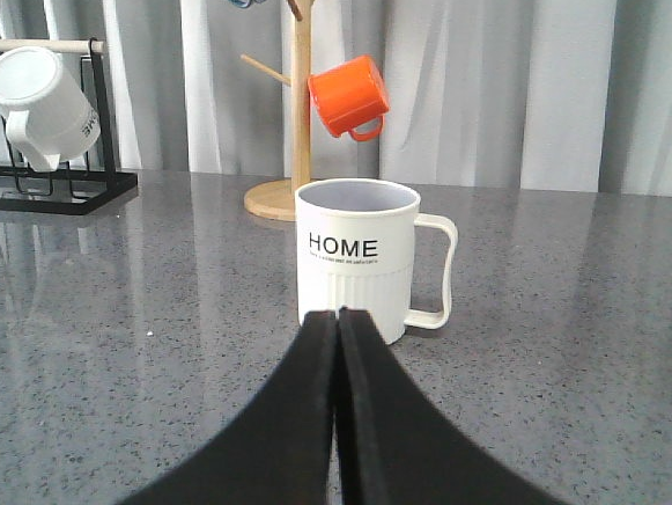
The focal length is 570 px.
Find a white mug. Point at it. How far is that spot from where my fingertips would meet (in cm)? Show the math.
Where the fingertips would meet: pixel (349, 370), depth ≈ 11.7 cm
White mug: pixel (52, 125), depth ≈ 59.2 cm
Ahead = object depth - fingertip depth = 59.2 - 11.7 = 47.5 cm
Right of the fingertips ≈ -29.4 cm
Down from the fingertips ≈ -12.2 cm
Total distance = √(ahead² + right² + down²) = √(47.5² + (-29.4)² + (-12.2)²) = 57.2 cm
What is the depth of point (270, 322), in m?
0.409
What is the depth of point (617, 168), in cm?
73.6
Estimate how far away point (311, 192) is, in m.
0.398
